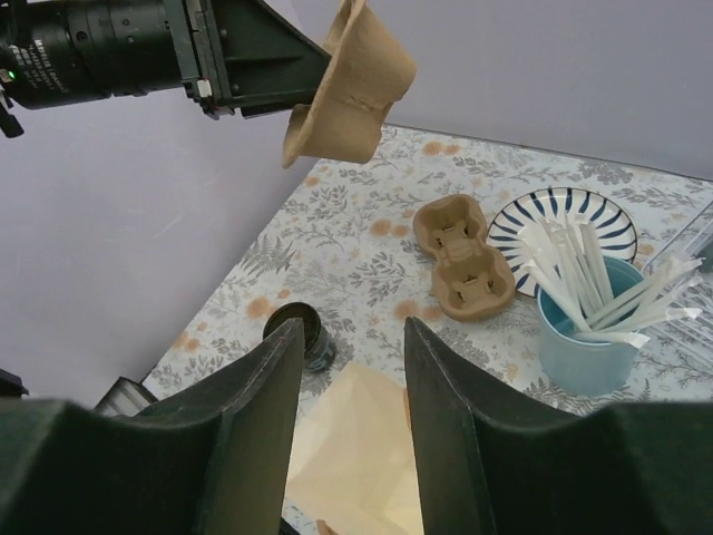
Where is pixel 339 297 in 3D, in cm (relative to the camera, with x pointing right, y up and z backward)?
(-3.0, -4.2, -74.3)

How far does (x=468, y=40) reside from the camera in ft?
2.270

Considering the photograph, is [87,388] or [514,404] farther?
[87,388]

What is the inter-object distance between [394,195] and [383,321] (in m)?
0.261

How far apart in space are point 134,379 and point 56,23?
0.726m

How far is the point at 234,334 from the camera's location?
2.561 feet

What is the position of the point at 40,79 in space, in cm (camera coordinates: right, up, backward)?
(-18.4, 11.2, -25.2)

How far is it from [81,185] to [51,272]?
0.140 m

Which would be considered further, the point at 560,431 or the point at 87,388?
the point at 87,388

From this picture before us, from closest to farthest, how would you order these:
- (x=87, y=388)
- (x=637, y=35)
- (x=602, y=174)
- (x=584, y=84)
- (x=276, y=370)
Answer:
1. (x=276, y=370)
2. (x=637, y=35)
3. (x=584, y=84)
4. (x=602, y=174)
5. (x=87, y=388)

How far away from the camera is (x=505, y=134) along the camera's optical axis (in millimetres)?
801

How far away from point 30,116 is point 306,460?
0.580 meters

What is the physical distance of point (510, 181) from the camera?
747mm

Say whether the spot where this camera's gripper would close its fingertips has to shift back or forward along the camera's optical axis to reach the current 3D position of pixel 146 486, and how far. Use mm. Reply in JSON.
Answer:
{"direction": "back", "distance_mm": 102}

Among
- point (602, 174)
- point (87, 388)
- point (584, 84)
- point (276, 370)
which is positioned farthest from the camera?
point (87, 388)

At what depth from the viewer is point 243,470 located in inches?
2.89

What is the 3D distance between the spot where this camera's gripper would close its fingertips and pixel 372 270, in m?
0.599

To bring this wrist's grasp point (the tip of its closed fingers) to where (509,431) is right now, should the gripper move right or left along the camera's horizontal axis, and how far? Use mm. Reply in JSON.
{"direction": "right", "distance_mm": 18}

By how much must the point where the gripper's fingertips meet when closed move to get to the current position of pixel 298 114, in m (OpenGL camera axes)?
(-0.036, 0.118, -0.125)

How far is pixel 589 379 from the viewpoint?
483 millimetres

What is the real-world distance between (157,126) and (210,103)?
1.729 feet

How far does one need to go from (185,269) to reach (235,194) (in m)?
0.175

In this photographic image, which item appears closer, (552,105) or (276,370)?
(276,370)

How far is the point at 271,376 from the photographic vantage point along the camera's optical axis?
9.5 centimetres

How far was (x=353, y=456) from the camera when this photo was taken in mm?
410

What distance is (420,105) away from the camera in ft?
2.842

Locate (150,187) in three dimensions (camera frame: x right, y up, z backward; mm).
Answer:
(-347, 143, -733)
